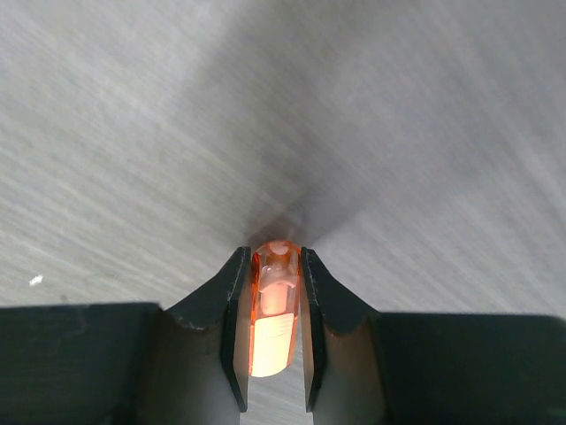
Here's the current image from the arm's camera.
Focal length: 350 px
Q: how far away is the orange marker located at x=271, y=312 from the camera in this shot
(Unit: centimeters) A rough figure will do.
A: Around 15 cm.
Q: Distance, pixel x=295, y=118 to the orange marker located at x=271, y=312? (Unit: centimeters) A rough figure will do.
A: My estimate is 8 cm.
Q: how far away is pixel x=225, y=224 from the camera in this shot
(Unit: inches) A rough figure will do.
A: Approximately 6 in.
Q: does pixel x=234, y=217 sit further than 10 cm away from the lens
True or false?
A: true
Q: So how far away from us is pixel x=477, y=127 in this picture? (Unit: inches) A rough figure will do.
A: 5 in or so.
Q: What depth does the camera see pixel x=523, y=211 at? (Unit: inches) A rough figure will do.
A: Around 6 in.
